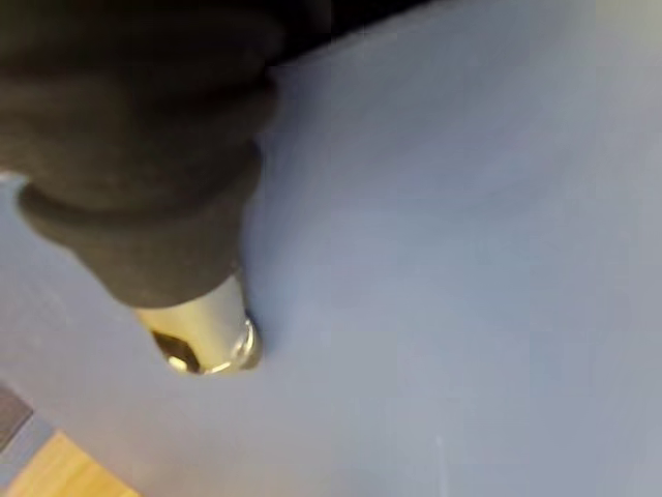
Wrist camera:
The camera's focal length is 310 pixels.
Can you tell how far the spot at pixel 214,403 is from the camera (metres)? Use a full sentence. Seen from the camera, the spot at pixel 214,403 lies at a depth of 0.159 m.
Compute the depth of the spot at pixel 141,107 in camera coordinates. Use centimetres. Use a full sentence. The distance from the camera to the spot at pixel 141,107 is 5.8 cm.
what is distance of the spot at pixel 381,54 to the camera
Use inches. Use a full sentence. Seen from the camera, the spot at pixel 381,54 lies at a depth of 2.9 in.
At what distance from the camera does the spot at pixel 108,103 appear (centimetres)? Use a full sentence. The range from the camera to the spot at pixel 108,103 is 7.5 cm.
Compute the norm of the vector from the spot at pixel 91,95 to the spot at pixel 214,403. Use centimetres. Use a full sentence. The 3D distance between the spot at pixel 91,95 and the spot at pixel 214,403 comes to 14.0 cm.
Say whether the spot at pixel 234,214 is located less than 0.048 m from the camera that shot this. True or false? false
